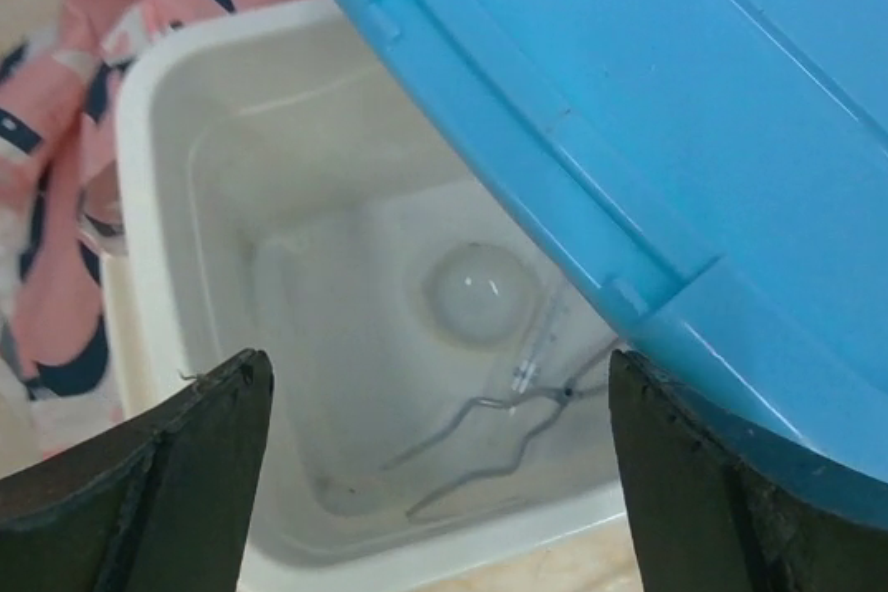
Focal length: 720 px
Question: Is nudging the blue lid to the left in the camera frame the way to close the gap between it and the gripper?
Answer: Yes.

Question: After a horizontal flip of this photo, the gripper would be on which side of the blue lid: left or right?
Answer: Right.

